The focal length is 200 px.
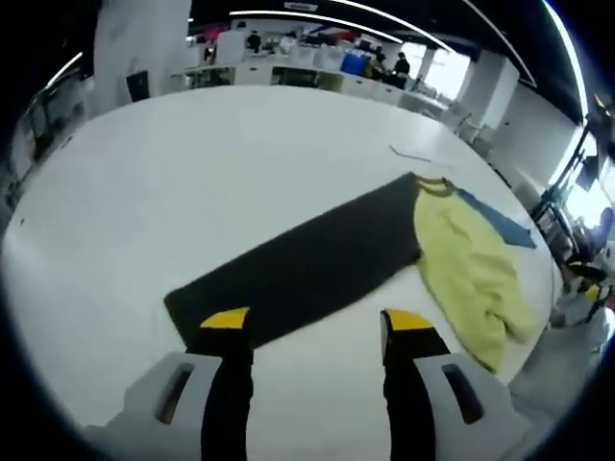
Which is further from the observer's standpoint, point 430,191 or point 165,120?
point 165,120

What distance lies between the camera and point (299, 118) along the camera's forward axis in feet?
1.670

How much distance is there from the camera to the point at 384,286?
0.728 feet

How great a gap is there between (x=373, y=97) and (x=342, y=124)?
2004 millimetres

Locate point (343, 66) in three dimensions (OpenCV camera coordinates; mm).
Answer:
(324, -1863, 1846)

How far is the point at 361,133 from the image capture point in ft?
1.694

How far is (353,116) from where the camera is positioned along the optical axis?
60.8 cm

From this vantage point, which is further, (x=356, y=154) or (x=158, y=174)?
(x=356, y=154)

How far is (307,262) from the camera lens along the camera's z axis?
223 mm

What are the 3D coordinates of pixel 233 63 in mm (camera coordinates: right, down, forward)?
(-858, -1670, 1481)

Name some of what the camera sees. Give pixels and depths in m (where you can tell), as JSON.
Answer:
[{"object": "white round table", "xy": [192, 173], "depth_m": 0.290}, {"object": "dark grey sleeve", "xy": [307, 259], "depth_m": 0.225}, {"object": "blue sleeve", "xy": [496, 220]}, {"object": "thin pale strip", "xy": [414, 157], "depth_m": 0.487}]

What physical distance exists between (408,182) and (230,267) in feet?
1.163

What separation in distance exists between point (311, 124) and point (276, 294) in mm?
452

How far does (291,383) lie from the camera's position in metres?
0.139

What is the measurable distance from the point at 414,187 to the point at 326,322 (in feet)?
1.031

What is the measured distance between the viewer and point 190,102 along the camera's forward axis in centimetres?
54.8

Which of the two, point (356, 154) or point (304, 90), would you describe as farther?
point (304, 90)

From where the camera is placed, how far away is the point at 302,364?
15.3 cm
